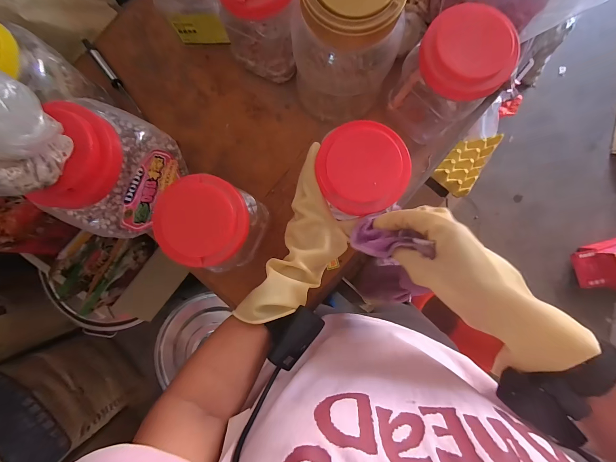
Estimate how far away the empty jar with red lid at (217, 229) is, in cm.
38.1
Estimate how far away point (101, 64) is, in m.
0.471
